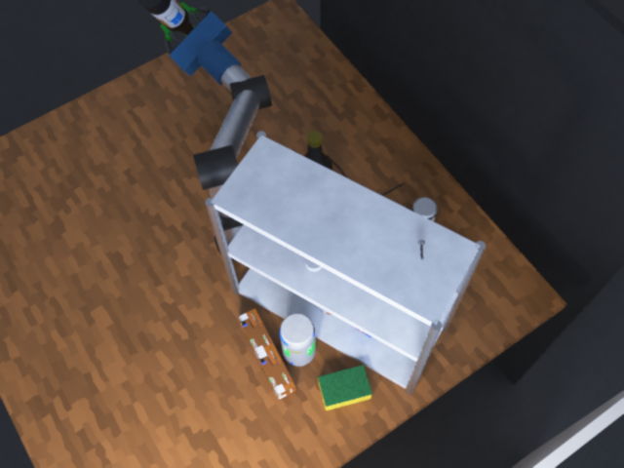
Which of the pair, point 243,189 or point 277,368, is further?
point 277,368

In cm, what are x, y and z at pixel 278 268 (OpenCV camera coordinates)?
(-6.6, 6.8, 140.8)

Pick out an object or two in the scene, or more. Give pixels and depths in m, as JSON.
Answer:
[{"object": "jar", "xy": [297, 339], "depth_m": 1.411}, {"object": "sponge", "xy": [344, 387], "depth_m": 1.477}]

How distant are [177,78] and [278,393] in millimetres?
903

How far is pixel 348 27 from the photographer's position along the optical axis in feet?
6.877

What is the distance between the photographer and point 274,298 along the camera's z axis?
159.3 cm

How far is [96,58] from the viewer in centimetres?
313.0

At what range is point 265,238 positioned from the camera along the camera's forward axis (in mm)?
1438

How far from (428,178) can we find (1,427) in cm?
169.3

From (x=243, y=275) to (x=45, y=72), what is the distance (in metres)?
1.945

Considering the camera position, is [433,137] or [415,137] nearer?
[415,137]

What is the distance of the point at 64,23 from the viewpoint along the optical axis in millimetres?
3225

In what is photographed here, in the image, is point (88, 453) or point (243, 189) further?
point (88, 453)

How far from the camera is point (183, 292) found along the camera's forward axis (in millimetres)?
1621

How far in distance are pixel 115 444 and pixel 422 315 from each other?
0.733 metres

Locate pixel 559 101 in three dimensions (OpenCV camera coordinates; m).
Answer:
(0.502, -0.268, 1.445)

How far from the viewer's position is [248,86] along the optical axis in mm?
1547

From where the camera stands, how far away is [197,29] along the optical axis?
1601 millimetres
